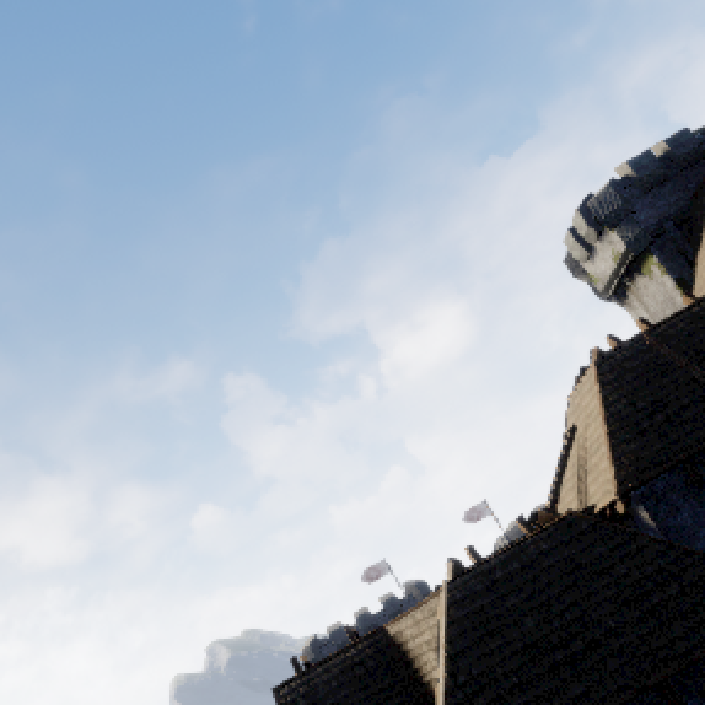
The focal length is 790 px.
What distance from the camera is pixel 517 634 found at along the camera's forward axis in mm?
14026

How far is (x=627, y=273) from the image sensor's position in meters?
45.1

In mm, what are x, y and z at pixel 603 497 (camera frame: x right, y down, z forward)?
(5649, 3402, 17934)

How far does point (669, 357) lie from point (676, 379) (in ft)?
2.43

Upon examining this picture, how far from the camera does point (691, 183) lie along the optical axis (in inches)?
1690

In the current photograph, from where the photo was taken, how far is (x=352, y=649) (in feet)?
58.0

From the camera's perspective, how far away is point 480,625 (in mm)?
14444

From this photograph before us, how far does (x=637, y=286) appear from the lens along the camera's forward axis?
1772 inches

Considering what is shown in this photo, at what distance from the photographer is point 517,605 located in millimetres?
14533

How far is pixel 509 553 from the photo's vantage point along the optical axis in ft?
50.7

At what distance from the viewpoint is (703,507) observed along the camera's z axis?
17048 mm

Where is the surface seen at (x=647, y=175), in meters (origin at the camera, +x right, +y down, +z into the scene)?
(14.63, -8.37, 42.72)

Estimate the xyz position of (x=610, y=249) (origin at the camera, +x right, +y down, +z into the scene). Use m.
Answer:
(13.60, -5.03, 44.56)
